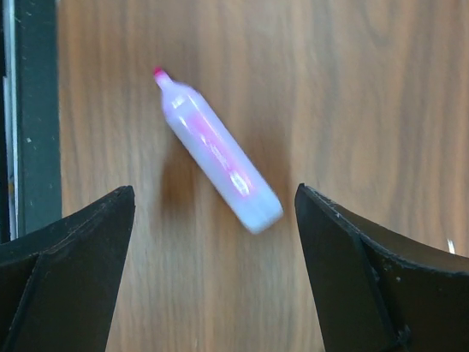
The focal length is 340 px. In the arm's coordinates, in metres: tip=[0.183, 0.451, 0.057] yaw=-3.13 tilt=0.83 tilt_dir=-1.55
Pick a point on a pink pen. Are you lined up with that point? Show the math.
Pink pen: pixel (191, 117)
Where the gripper would land if it went straight down: (214, 183)
Gap right in the picture ~ -0.012 m
Gap up in the picture ~ 0.034 m
Picture right, in the arm's axes = (cos(yaw), sin(yaw)) = (cos(-3.13), sin(-3.13)) = (-1.000, -0.012)
Picture up, in the arm's axes = (-sin(yaw), cos(yaw)) = (0.012, -1.000)
Move = gap right * picture right + gap up * picture up = -0.012 * (-1.000, -0.012) + 0.034 * (0.012, -1.000) = (0.012, -0.034) m
New position = tip + move = (0.183, 0.451) + (0.012, -0.034) = (0.195, 0.417) m
Length of the move = sqrt(0.012**2 + (-0.034)**2) = 0.036 m
Lined up (within 0.02 m)? 0.036 >= 0.02, so no
